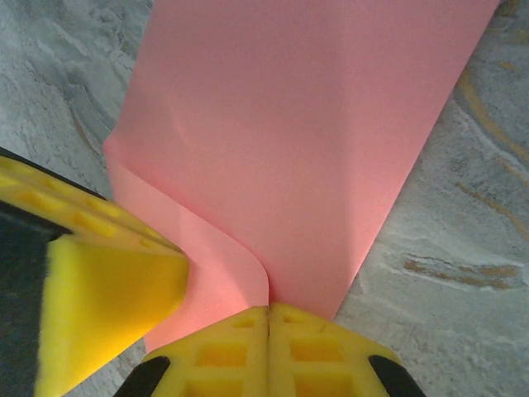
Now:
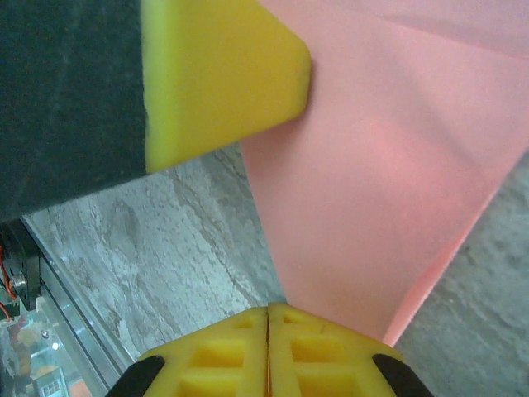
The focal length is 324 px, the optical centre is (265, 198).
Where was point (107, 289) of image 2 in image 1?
out of view
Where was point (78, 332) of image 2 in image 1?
out of view
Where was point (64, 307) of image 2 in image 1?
out of view
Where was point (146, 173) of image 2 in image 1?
moved
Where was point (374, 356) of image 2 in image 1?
on the gripper
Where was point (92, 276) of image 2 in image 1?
out of view
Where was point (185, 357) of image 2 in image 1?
on the gripper
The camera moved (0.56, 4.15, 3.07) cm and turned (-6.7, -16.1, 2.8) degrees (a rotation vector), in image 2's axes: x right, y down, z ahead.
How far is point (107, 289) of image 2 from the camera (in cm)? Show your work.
Same point in image 1: out of view, so can't triangulate
Depth ≈ 17.7 cm
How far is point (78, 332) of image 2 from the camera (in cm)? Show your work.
Same point in image 1: out of view, so can't triangulate
Depth ≈ 22.8 cm
